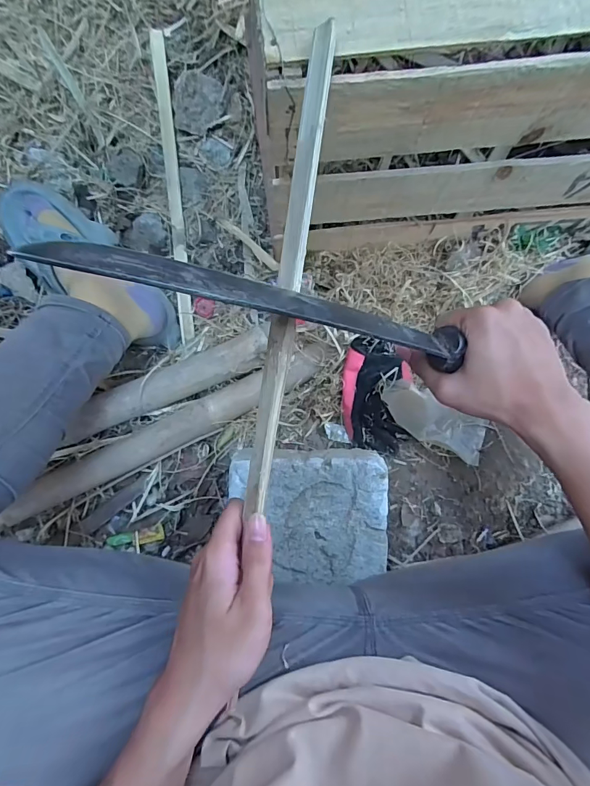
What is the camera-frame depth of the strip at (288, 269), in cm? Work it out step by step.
Edges: (327, 19), (255, 512)
Real size across the line of sight ≈ 35.2 cm
Apparent size = √((327 - 255)² + (512 - 19)²) = 498 px
Focal length ≈ 410 px
Distance from the camera = focal length × real size / apparent size = 410 × 35.2 / 498 = 29.0 cm
